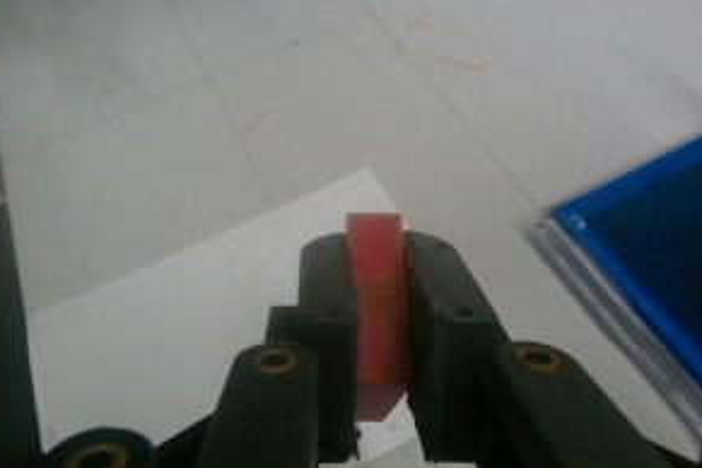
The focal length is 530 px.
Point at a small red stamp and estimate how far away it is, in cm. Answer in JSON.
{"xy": [375, 309], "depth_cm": 9.4}
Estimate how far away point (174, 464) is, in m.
0.063
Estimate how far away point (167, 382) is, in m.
0.185
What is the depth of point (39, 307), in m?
0.206
